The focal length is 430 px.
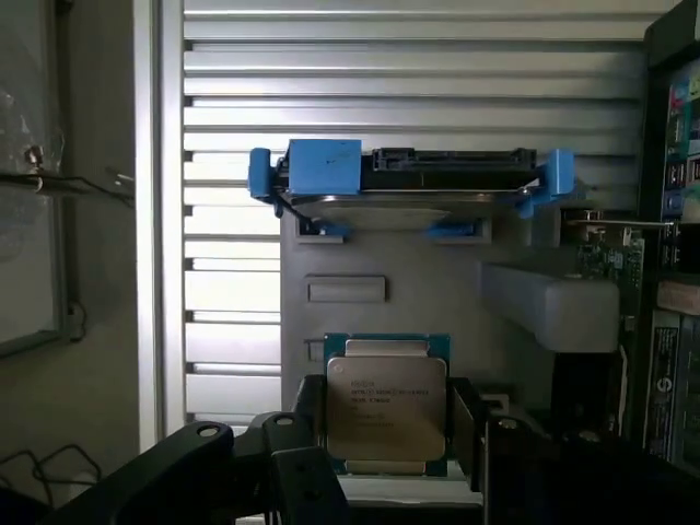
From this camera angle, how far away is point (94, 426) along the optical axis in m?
1.208

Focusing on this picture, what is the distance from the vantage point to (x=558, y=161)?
0.147 meters

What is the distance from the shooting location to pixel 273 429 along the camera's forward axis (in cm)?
10.3

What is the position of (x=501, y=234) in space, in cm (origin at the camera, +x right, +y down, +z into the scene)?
(10.8, -2.3, 30.5)

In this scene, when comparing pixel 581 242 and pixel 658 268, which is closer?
pixel 581 242

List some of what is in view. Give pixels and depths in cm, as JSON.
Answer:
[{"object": "upright drive", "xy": [399, 186], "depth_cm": 16.0}, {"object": "chip", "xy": [385, 399], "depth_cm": 14.0}]

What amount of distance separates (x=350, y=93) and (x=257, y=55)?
0.242ft

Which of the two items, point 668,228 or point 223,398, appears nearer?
point 668,228

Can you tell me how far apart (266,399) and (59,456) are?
1.263m

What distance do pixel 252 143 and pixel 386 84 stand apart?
0.351 feet

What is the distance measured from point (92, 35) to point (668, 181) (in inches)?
52.39

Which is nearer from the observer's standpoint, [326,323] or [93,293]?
[326,323]

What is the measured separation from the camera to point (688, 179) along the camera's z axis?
0.870ft

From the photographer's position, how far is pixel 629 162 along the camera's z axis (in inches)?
12.03

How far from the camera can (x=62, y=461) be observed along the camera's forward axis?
4.016ft

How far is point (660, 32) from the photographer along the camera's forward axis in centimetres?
27.4

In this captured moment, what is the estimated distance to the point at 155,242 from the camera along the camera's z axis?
32.3 centimetres

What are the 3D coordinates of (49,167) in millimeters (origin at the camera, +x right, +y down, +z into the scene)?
(-730, -243, 1038)
